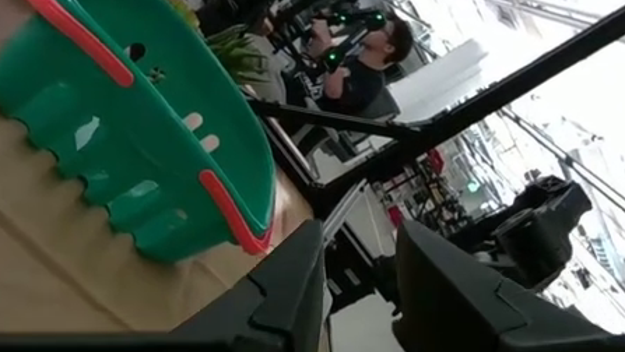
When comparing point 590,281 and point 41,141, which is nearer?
point 41,141

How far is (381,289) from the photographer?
96.9 centimetres

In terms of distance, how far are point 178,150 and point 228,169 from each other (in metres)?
0.155

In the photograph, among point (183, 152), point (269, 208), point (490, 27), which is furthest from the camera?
point (490, 27)

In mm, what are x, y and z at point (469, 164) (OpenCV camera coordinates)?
(1541, -118, 4409)

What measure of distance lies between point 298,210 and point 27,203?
0.522 metres

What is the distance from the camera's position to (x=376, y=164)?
82.7cm

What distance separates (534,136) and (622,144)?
29.32 inches

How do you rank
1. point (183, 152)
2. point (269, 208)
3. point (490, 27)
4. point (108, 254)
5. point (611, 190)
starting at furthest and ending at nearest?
point (490, 27)
point (611, 190)
point (269, 208)
point (108, 254)
point (183, 152)

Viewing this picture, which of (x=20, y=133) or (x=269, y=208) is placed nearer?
(x=20, y=133)

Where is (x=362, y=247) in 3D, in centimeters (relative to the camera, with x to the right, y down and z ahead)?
(10.7, 15.2, 96.5)

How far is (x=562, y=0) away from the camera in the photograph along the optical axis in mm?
3721

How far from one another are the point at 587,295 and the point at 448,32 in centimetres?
283.2

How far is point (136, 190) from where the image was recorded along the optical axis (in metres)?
0.306

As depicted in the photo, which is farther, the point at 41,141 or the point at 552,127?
the point at 552,127

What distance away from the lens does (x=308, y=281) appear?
0.075 meters

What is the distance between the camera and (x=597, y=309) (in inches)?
162.02

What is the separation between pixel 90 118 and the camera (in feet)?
0.920

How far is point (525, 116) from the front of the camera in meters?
4.321

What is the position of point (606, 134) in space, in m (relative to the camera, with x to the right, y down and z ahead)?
(2.577, -0.362, 3.863)

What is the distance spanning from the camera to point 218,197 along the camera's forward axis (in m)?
0.293

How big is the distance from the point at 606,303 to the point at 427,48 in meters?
2.945

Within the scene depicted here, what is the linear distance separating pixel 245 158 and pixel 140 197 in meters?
0.140
